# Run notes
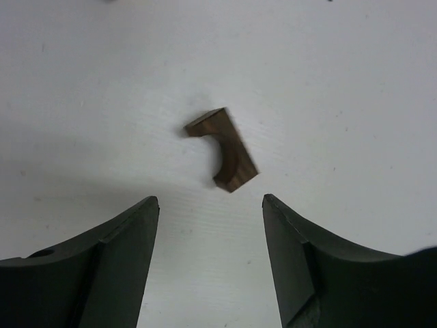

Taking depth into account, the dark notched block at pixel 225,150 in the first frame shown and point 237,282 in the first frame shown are 12.5 cm apart.
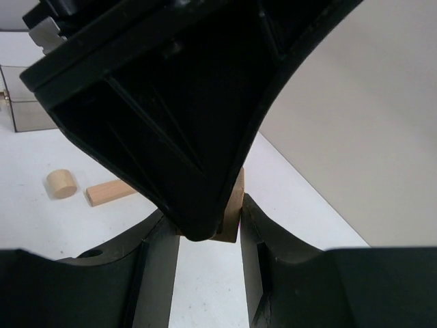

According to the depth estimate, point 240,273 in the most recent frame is 40.3 cm from the camera.
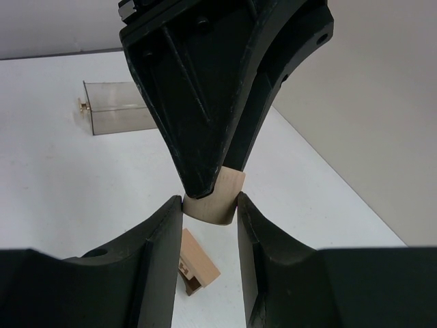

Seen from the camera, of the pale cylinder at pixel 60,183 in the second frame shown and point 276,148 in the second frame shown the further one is point 276,148 in the second frame shown.
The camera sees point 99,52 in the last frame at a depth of 69.0 cm.
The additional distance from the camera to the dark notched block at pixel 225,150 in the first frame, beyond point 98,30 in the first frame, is 4.6 cm.
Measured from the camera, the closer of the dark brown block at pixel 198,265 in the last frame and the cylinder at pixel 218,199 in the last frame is the cylinder.
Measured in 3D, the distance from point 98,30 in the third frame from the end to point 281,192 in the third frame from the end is 19.9 cm.
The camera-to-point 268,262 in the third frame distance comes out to 5.6 cm.
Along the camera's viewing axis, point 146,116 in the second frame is 8.2 cm out.
